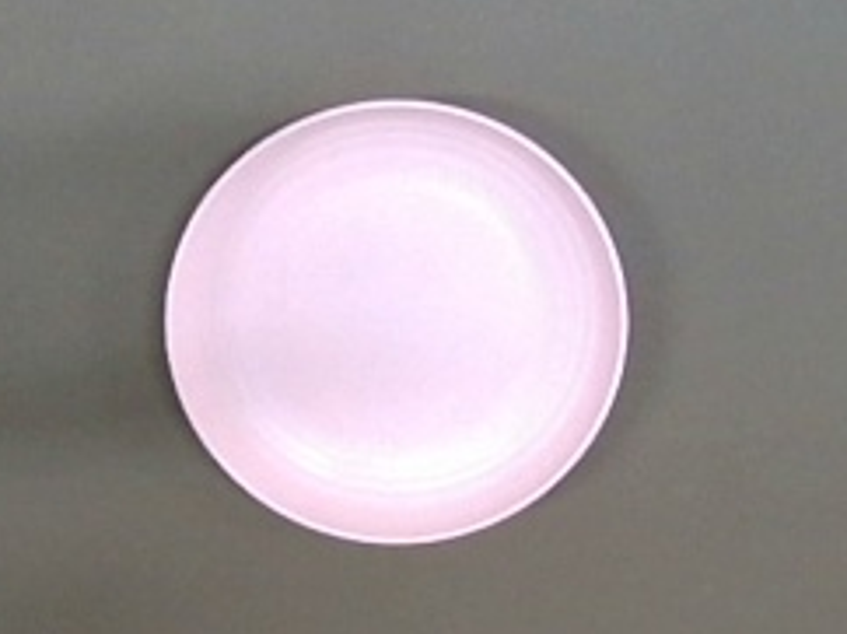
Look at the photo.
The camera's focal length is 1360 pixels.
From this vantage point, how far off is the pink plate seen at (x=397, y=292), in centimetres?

59.2 cm

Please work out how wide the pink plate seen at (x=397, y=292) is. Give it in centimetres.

19.7 cm

